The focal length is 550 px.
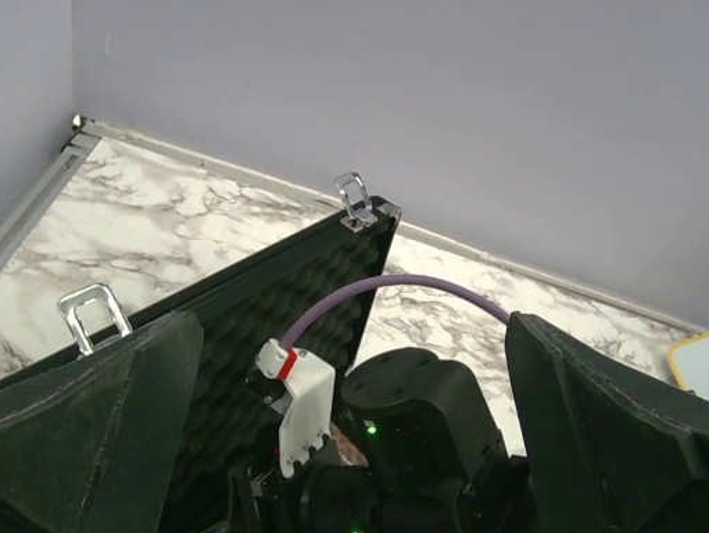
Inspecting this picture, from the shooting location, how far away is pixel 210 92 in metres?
0.70

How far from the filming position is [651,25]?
580 mm

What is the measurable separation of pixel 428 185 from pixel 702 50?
0.37 m

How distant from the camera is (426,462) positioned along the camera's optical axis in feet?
0.92

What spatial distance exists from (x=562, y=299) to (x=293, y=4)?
570 millimetres

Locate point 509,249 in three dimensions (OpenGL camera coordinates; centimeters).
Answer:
(24.4, 2.7, -84.3)

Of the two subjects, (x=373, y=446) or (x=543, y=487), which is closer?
(x=543, y=487)

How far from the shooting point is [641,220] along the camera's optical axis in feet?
2.54

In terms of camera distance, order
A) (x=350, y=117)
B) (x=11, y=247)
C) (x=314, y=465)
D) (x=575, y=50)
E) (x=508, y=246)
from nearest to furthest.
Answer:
(x=314, y=465) → (x=11, y=247) → (x=575, y=50) → (x=350, y=117) → (x=508, y=246)

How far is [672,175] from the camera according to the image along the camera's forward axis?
2.344ft

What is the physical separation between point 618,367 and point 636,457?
0.091 ft

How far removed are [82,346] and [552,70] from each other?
58.6 cm

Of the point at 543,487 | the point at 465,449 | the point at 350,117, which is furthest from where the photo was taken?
the point at 350,117

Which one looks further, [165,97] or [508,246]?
[508,246]

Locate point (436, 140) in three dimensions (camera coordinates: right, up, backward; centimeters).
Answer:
(10.9, 16.7, -71.8)

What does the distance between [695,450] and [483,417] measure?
9.33 inches

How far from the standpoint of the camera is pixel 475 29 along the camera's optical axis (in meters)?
0.61

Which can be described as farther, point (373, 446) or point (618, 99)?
point (618, 99)

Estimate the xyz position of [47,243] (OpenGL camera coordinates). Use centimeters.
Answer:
(-32.2, 2.4, -58.0)

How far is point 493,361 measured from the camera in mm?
696

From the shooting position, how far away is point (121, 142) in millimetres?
721

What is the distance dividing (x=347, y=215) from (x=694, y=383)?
24.99 inches

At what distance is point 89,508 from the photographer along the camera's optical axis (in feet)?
0.30
